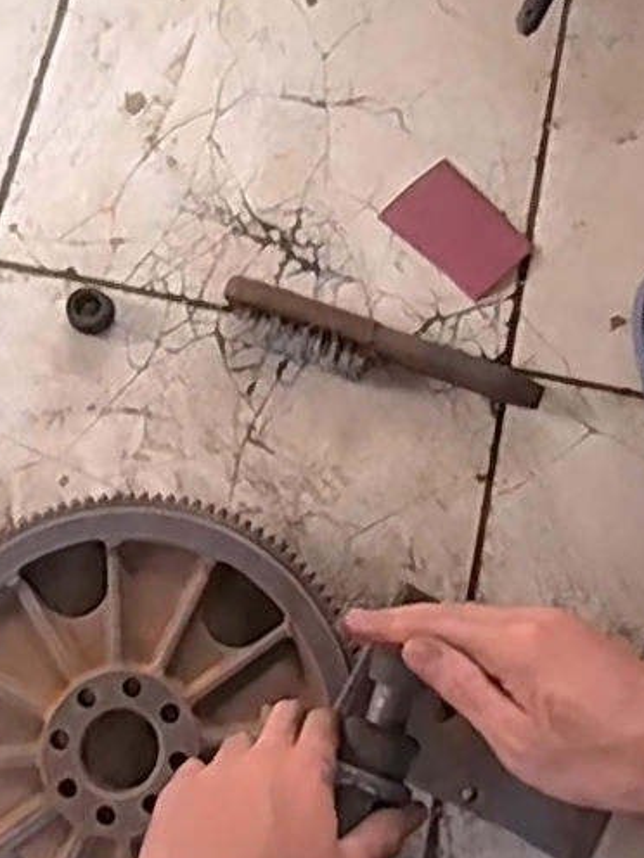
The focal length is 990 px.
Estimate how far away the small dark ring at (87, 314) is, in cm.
73.5
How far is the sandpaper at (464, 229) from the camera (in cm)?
75.1
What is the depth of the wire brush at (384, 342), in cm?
72.1
